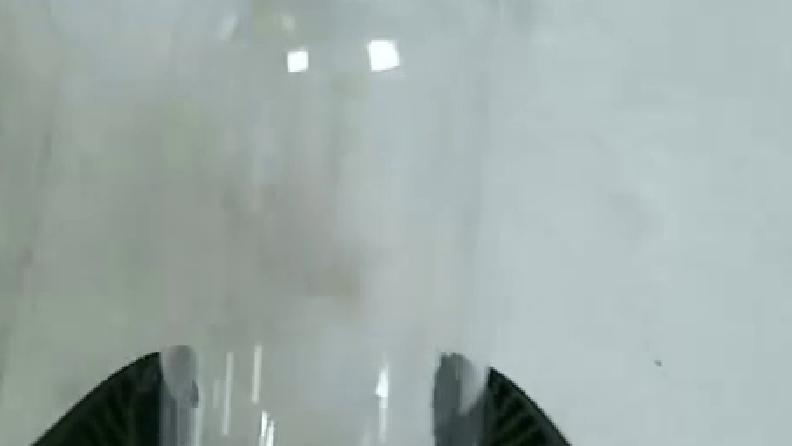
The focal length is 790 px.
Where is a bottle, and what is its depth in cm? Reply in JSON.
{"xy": [270, 111], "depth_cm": 13.9}
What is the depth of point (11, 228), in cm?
14.7
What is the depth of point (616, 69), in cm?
13.9
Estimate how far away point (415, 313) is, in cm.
15.1
